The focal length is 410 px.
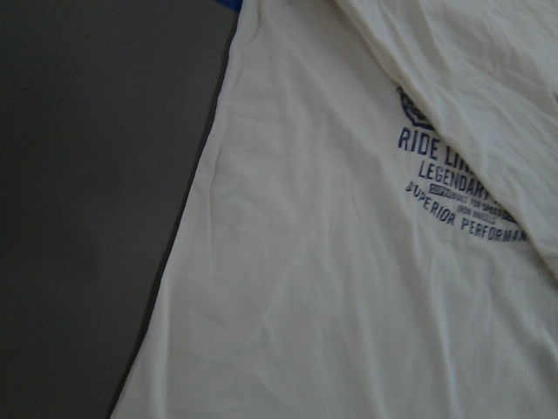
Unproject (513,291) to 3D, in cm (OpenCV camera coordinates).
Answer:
(18.5, 6.3, 31.9)

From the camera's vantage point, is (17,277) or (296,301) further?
(296,301)

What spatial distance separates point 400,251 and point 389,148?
74 mm

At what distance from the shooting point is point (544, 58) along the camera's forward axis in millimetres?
345

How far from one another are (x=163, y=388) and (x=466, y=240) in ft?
0.771

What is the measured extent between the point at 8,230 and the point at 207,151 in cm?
11.7

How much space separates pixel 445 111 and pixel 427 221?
83 mm

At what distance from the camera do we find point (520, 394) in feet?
1.020

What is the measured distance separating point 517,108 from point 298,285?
0.237m

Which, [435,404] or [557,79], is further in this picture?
[557,79]

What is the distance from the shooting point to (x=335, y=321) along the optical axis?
0.271m

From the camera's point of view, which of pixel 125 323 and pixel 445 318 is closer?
pixel 125 323

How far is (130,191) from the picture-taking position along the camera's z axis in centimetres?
23.7

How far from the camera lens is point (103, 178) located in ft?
0.764

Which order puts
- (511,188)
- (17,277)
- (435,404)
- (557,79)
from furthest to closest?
(557,79) > (511,188) > (435,404) > (17,277)

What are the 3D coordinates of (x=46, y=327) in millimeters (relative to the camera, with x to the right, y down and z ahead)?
(-127, 63, 221)

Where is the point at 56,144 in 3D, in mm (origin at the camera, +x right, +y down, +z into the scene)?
(-125, -38, 226)

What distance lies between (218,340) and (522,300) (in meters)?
0.242

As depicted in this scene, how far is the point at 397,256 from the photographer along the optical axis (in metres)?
0.288

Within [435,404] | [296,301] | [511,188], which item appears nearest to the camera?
[296,301]

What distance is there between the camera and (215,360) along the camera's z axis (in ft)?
0.808

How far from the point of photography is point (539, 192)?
0.329 metres

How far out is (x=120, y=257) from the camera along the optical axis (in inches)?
9.21
